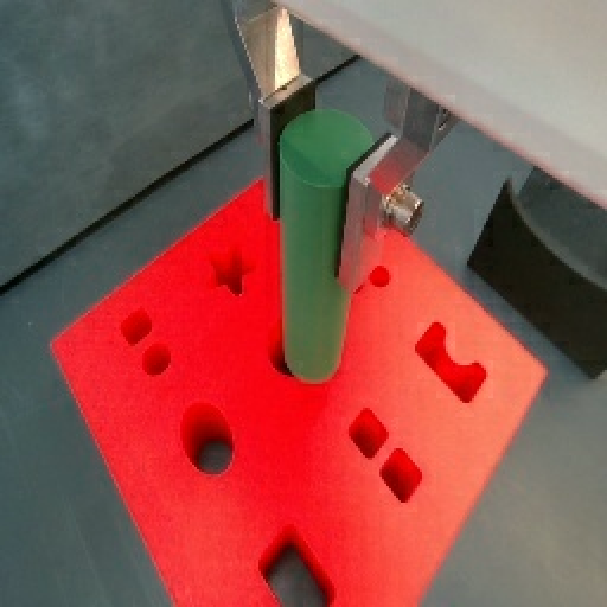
what depth is the surface at column 565, row 368 at
Answer in meters. -> 0.294 metres
camera to the surface at column 454, row 577 distance pls
Answer in meters. -> 0.229 metres
Of the two, the surface at column 337, row 529 and the surface at column 565, row 399, which is closest to the camera? -> the surface at column 337, row 529
does the surface at column 311, row 197 sit closer to the lens than the surface at column 335, row 304 does
(yes/no) -> yes
